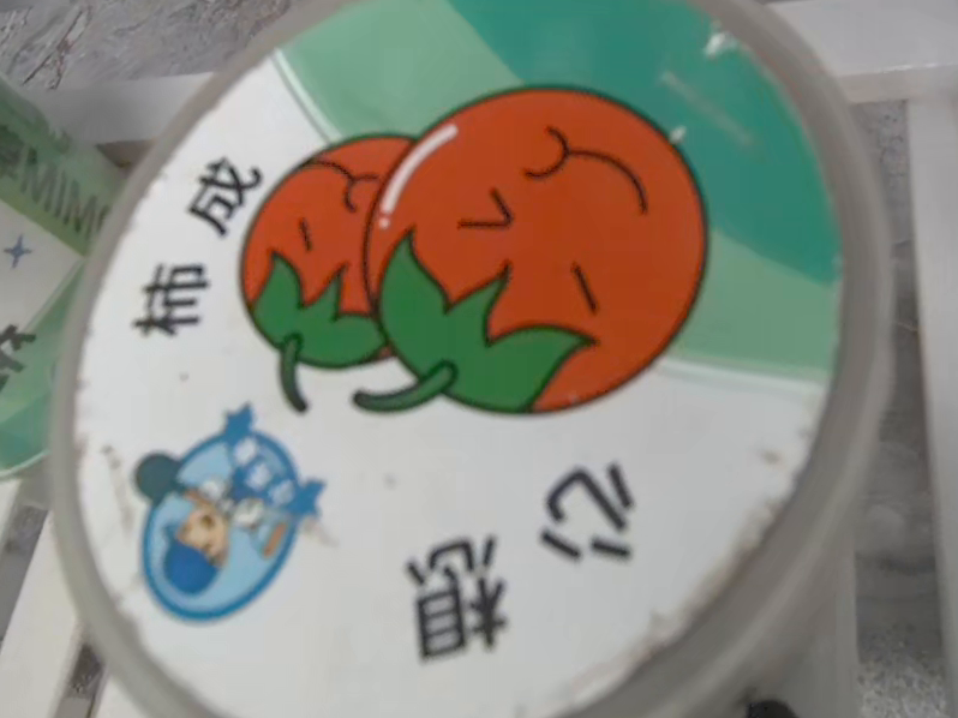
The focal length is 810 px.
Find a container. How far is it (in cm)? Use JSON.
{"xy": [479, 365], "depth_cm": 8.2}
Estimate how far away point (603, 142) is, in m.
0.089
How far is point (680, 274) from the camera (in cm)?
8.0
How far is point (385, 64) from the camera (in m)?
0.101
